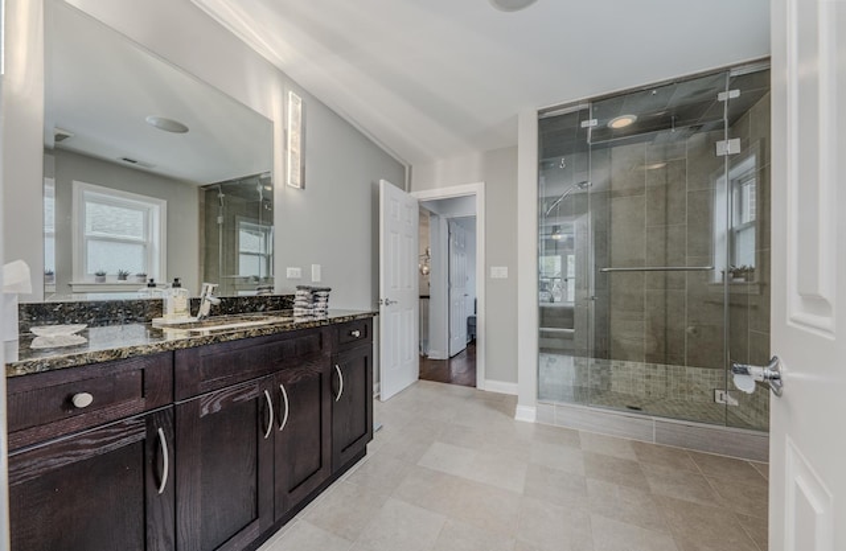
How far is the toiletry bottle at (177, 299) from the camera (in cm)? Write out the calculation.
Opposite edges: (174, 278), (176, 320)
True size ≈ 19.7 cm
Size in pixels = sqrt((176 - 174)^2 + (320 - 278)^2) = 42 px
Focal length ≈ 330 px
Distance = focal length * true size / size in pixels = 330 * 19.7 / 42 = 154.8 cm
